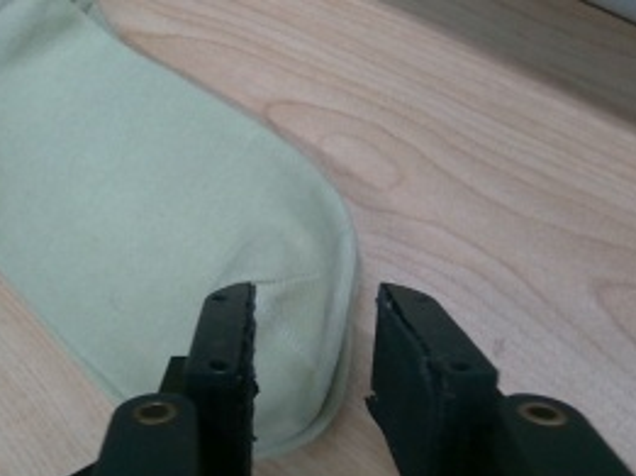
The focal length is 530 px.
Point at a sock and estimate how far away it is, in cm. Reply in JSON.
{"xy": [127, 196], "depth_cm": 15.2}
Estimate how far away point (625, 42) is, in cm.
13.5
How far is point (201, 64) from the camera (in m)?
0.160
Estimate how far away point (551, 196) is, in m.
0.130
